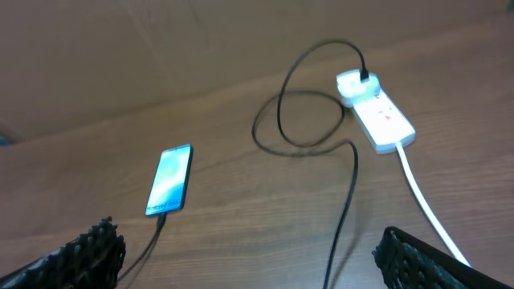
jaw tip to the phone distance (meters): 0.421
